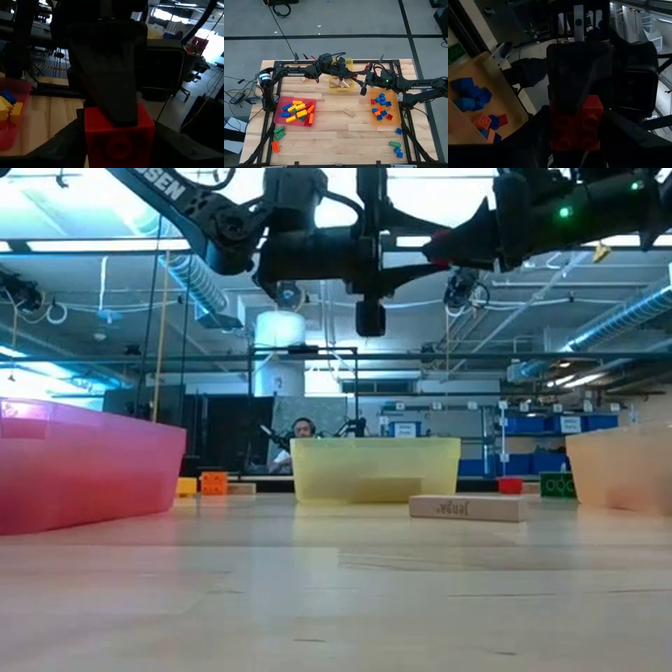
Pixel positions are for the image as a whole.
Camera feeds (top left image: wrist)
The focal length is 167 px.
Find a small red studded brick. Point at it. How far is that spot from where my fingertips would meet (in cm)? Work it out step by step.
Where the fingertips would meet: at (115, 121), depth ≈ 10.9 cm
Small red studded brick: at (118, 138), depth ≈ 7.8 cm
Forward = object depth - fingertip depth = 7.8 - 10.9 = -3.1 cm
Right of the fingertips ≈ -0.1 cm
Down from the fingertips ≈ 0.3 cm
Straight-line distance = √(forward² + right² + down²) = √((-3.1)² + (-0.1)² + 0.3²) = 3.1 cm
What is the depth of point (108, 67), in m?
0.103
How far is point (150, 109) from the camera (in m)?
2.643
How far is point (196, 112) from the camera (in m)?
2.113
